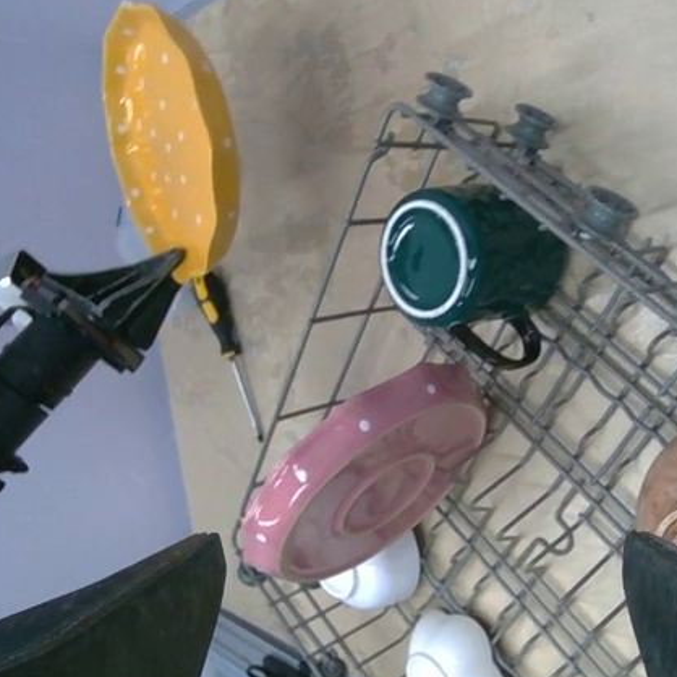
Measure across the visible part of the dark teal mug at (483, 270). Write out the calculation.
Actual size ≈ 11.2 cm
Edges: (389, 216), (543, 305)
Size in the image = √((543 - 389)² + (305 - 216)²) = 178 px
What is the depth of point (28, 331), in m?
0.524
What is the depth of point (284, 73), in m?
0.632
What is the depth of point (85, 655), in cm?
8.4
